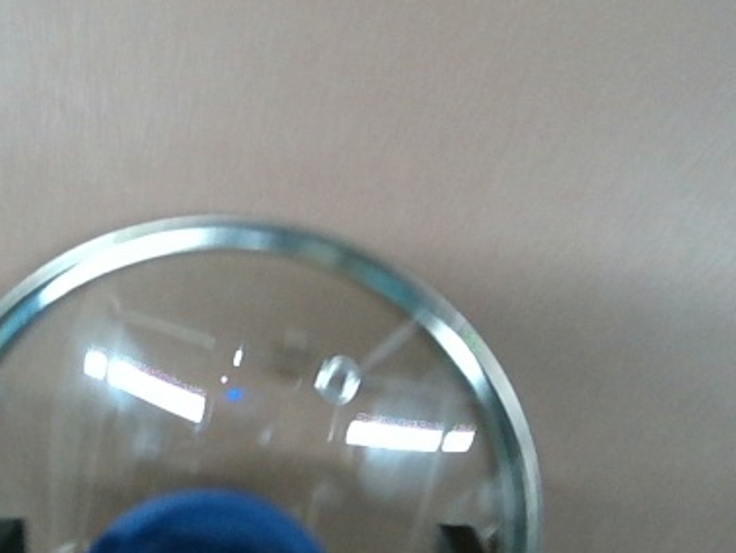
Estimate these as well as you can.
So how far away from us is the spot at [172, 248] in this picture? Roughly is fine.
around 8 inches
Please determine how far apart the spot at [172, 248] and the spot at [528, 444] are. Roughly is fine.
around 5 inches
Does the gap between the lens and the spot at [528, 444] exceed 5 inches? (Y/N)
Y
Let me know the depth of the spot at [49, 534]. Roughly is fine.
around 8 inches
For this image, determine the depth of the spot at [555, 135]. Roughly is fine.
around 8 inches
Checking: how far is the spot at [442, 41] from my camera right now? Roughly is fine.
around 8 inches
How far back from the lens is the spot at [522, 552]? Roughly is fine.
around 9 inches
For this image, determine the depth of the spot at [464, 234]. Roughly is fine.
around 8 inches
